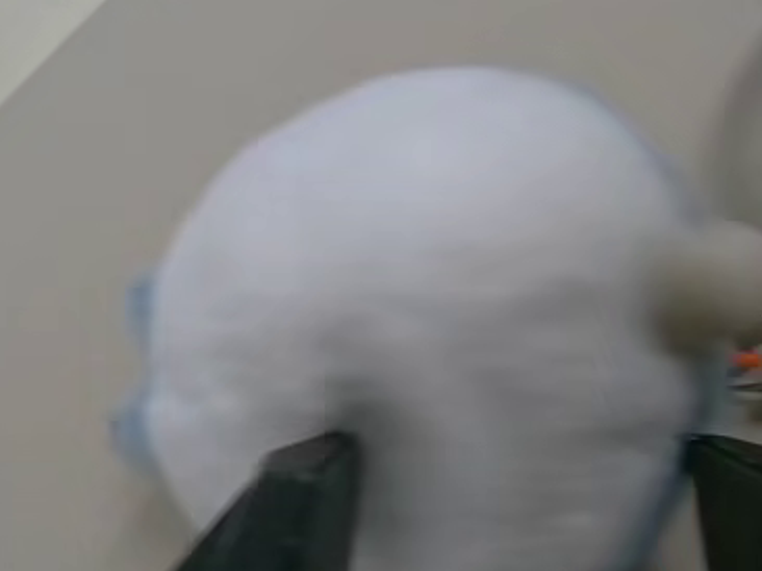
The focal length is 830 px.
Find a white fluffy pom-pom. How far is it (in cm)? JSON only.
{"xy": [438, 336], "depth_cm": 9.8}
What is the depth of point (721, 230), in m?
0.107
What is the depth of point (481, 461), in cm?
10.5
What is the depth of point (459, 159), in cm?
10.1
